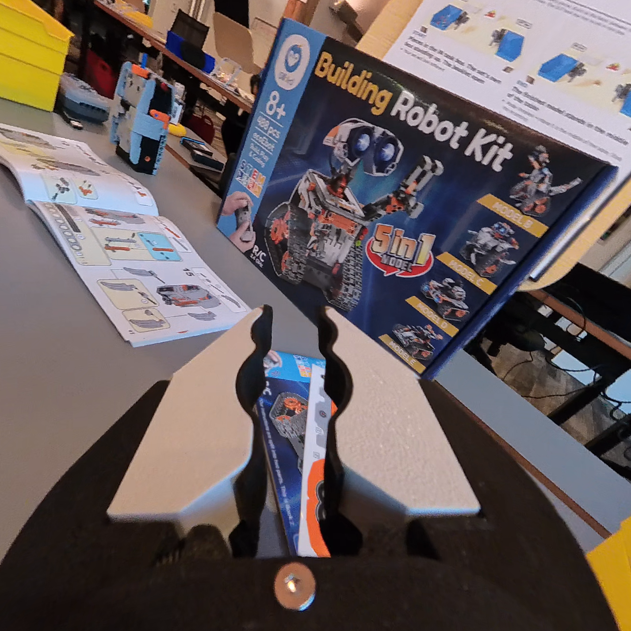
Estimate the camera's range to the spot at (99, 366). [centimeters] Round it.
The distance from the camera to the spot at (99, 366) comes out to 20 cm.
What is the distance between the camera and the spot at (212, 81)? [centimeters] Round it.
Seen from the camera, the spot at (212, 81) lies at a depth of 233 cm.
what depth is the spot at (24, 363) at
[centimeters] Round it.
Measured from the camera, the spot at (24, 363) is 18 cm away.
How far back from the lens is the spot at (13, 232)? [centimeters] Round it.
From the viewpoint of this photo, the spot at (13, 232) is 26 cm away.
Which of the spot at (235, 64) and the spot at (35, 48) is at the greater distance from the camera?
Of the spot at (235, 64) and the spot at (35, 48), the more remote from the camera is the spot at (235, 64).
